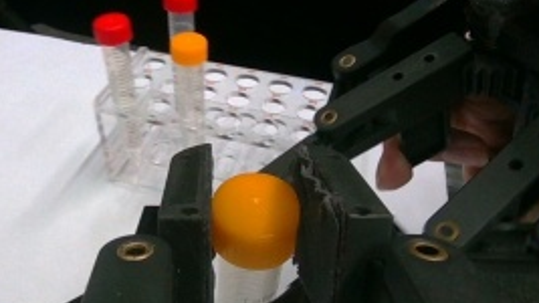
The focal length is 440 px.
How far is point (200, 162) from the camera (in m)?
0.096
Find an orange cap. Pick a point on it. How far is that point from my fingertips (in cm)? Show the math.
Where the fingertips would meet: at (251, 197), depth: about 11.4 cm
Orange cap: at (253, 205), depth: about 8.9 cm
Forward = object depth - fingertip depth = 8.9 - 11.4 = -2.5 cm
Right of the fingertips: about -0.2 cm
Down from the fingertips: about 0.0 cm
Straight-line distance = sqrt(forward^2 + right^2 + down^2) = sqrt((-2.5)^2 + (-0.2)^2 + 0.0^2) = 2.5 cm
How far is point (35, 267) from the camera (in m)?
0.282
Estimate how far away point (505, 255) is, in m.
0.102
